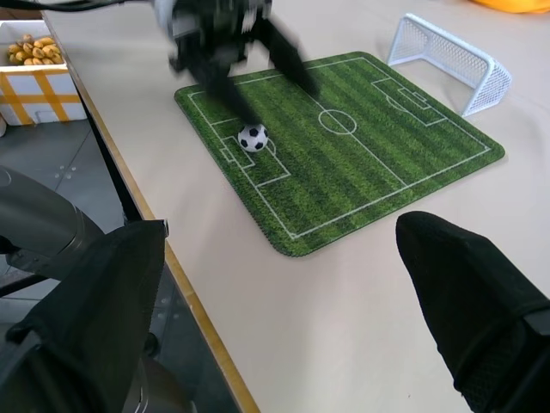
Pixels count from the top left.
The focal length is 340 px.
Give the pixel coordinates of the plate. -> I don't see the plate anywhere in the frame.
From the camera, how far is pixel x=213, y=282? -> around 0.198 meters
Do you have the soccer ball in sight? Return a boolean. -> true
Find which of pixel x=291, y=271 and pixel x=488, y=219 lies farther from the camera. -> pixel x=488, y=219
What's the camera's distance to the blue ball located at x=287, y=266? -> I can't tell, because I don't see any blue ball.
